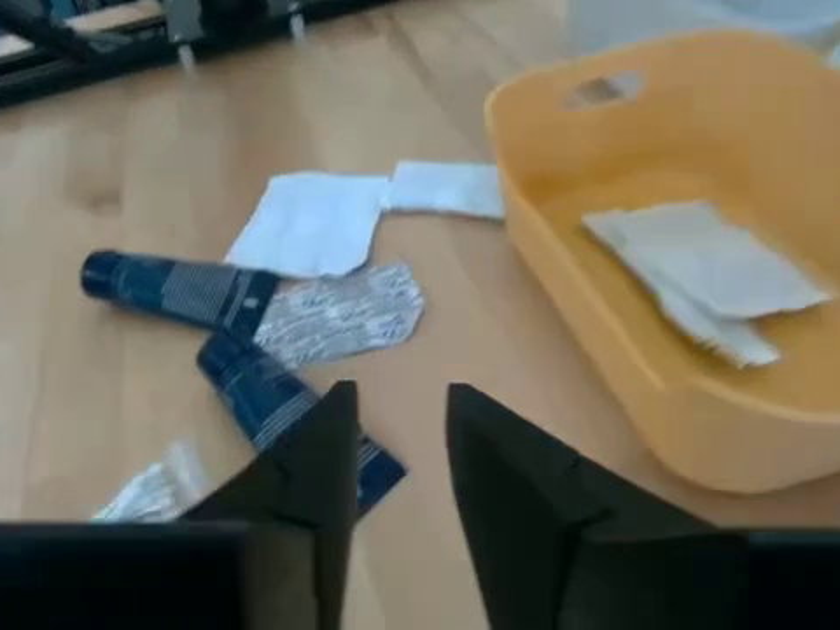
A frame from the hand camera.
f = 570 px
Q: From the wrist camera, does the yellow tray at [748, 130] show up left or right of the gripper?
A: Going by the photo, right.
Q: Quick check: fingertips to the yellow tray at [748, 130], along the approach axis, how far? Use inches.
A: Approx. 7.9 in.
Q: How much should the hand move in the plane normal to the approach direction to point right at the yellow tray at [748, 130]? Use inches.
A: It's 7.3 in right and 1.6 in up in the gripper's frame.
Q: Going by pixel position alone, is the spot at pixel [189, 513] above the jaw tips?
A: No.
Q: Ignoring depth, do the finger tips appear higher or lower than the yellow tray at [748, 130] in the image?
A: In the image, the finger tips appear lower than the yellow tray at [748, 130].
